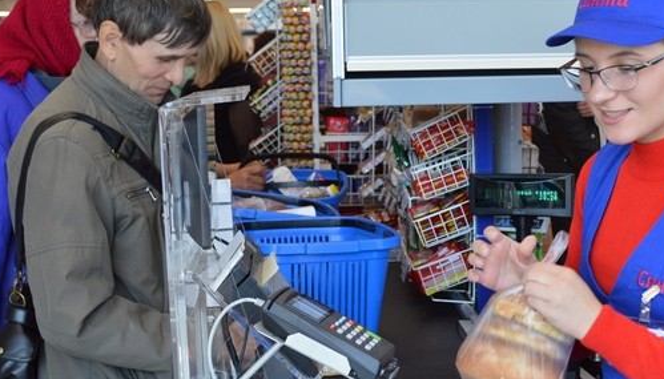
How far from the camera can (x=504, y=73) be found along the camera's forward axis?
99.2 inches

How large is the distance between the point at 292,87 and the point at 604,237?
473 cm

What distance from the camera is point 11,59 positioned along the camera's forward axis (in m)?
2.38

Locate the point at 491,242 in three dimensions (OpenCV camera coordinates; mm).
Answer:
(271, 90, 1719)

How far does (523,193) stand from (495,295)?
71 centimetres

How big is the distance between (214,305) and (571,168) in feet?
15.5

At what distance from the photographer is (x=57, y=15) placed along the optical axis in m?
2.34

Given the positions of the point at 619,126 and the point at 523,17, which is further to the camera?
the point at 523,17

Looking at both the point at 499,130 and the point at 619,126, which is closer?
the point at 619,126

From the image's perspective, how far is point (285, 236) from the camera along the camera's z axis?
2.32 meters

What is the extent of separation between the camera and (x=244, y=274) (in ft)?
5.09

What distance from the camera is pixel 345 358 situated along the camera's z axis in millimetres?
1389

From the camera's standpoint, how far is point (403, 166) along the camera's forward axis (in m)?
3.18

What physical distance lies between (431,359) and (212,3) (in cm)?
276

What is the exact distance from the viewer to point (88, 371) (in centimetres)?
190

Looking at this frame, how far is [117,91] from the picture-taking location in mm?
1961

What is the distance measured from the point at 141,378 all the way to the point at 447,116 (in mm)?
1358

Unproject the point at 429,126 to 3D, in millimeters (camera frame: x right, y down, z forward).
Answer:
(282, -182, 2961)

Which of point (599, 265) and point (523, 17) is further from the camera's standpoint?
point (523, 17)

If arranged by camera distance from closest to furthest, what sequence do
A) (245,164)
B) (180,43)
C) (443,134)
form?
(180,43), (443,134), (245,164)

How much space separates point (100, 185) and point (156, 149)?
196mm

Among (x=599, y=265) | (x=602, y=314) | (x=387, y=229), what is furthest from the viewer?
(x=387, y=229)

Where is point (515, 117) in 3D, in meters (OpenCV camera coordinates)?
(0.53, -0.21, 2.91)
